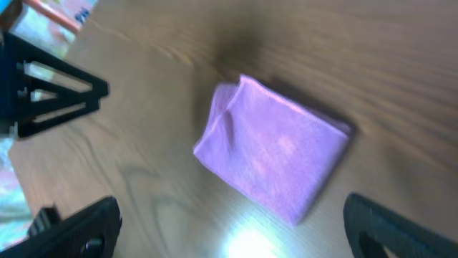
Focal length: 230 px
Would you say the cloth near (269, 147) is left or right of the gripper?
Right.
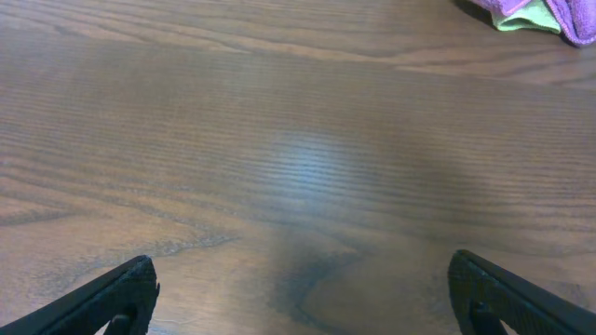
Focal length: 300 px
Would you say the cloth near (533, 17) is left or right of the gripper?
Right.
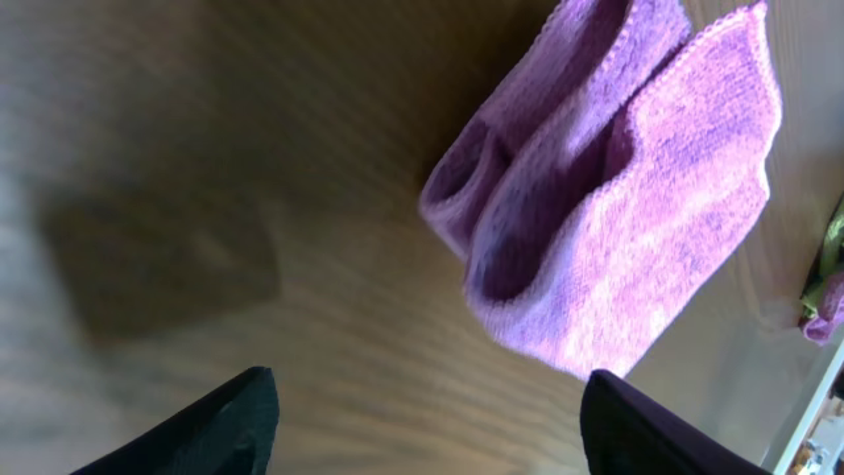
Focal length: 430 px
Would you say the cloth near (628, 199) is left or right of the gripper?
Right.
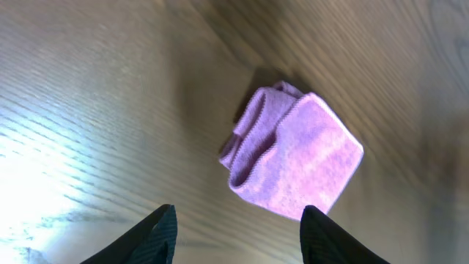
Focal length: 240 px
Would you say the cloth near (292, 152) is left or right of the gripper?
Right.
